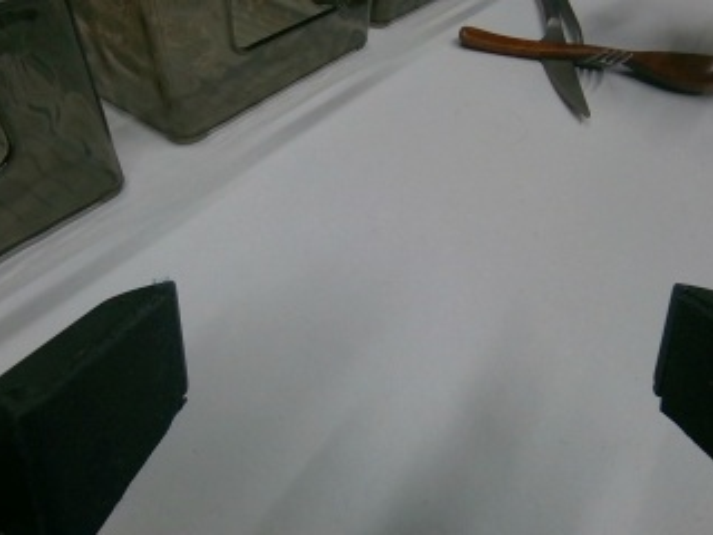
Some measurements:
Relative to the camera, the surface at (687, 464) sits at a depth of 14.1 cm.
Relative to the camera, the surface at (580, 360) sits at a depth of 16.3 cm.
Relative to the camera, the surface at (674, 317) sits at a depth of 7.9 cm.
